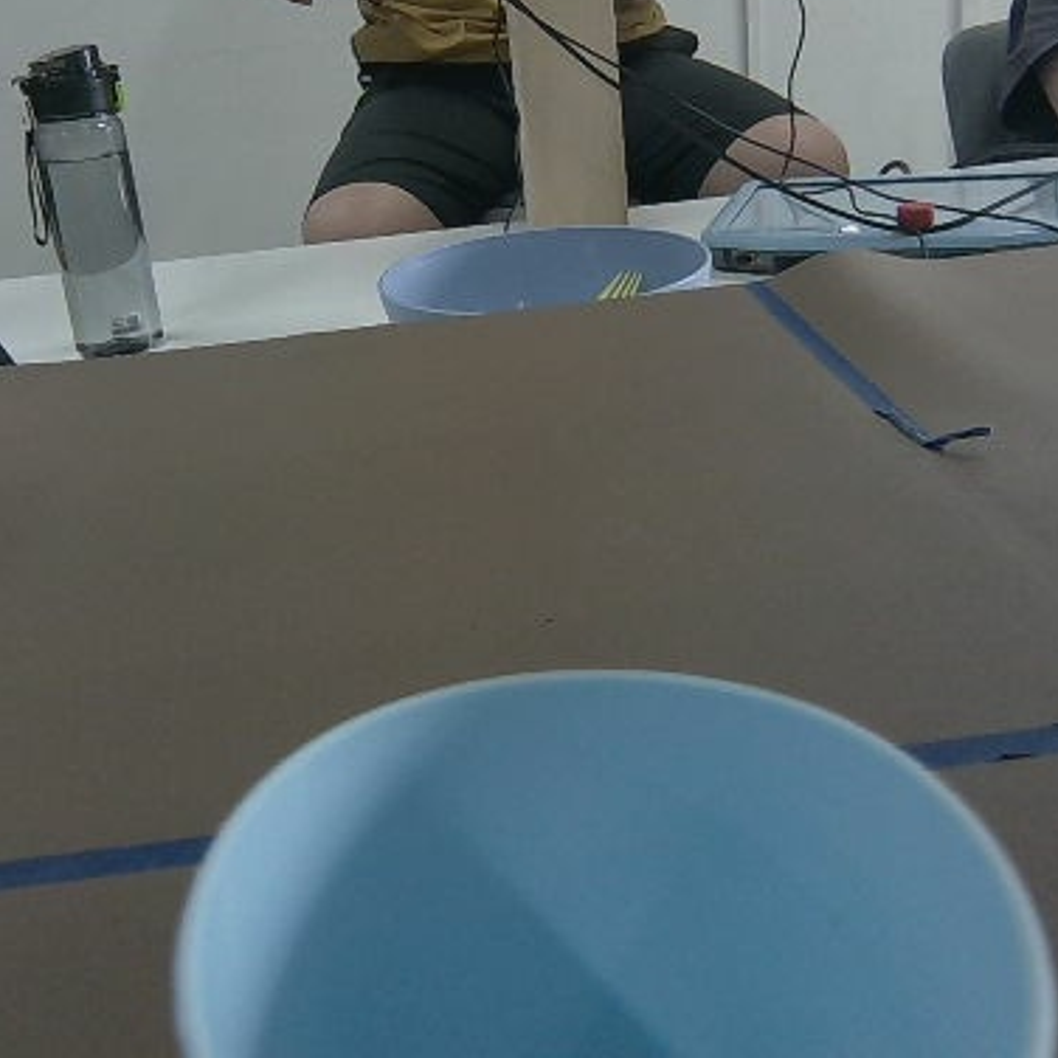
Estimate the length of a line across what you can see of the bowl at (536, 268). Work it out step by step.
Actual size ~ 19.5 cm
Edges: (382, 286), (703, 249)
Size in pixels = sqrt((703 - 382)**2 + (286 - 249)**2) = 323 px
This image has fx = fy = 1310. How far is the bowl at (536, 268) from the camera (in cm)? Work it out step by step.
Distance from the camera = focal length * actual size / size in pixels = 1310 * 19.5 / 323 = 79.1 cm
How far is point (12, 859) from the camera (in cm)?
29.9
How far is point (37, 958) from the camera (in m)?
0.268
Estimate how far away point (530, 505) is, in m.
0.451
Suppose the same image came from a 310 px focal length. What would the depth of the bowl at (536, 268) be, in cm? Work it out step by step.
Distance from the camera = focal length * actual size / size in pixels = 310 * 19.5 / 323 = 18.7 cm
